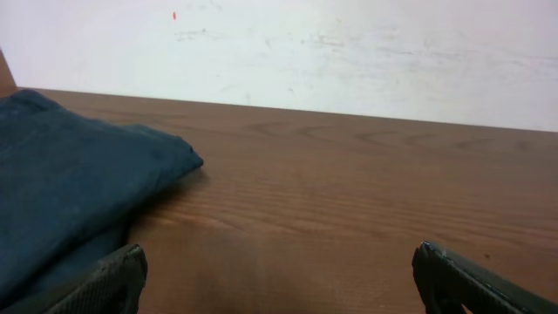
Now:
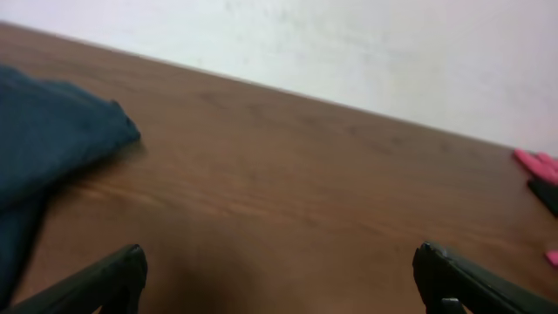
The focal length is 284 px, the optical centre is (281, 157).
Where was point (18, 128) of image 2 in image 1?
[105, 162]
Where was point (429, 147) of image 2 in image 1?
[504, 147]
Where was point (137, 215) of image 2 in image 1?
[205, 237]
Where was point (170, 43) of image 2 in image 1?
[221, 86]
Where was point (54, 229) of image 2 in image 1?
hidden
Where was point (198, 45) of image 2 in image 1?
[246, 84]
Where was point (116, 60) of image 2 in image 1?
[178, 108]
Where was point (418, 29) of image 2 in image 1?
[463, 25]
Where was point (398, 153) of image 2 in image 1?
[467, 157]
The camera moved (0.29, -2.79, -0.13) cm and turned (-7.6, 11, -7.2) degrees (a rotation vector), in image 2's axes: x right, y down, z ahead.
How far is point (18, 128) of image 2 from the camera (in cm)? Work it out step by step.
In image 1: (105, 162)
Lens distortion: small
Corrected for the turn = (105, 162) rotated by (7.6, -11, 7.2) degrees = (19, 92)
Shift in y = 92 - 128 = -36 px
Pixels from centre = 92 - 157 = -65 px
Depth = (focal length * move down - pixels from centre * move ahead) / shift = (284 * (-2.79) - (-65) * (-0.13)) / (-36) = (-792.36 - 8.45) / (-36) = -800.81 / (-36) = 22.2 cm
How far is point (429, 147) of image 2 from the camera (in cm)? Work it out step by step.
In image 1: (504, 147)
Lens distortion: small
Corrected for the turn = (504, 147) rotated by (7.6, -11, 7.2) degrees = (430, 134)
Shift in y = 134 - 147 = -13 px
Pixels from centre = 134 - 157 = -23 px
Depth = (focal length * move down - pixels from centre * move ahead) / shift = (284 * (-2.79) - (-23) * (-0.13)) / (-13) = (-792.36 - 2.99) / (-13) = -795.35 / (-13) = 61.2 cm
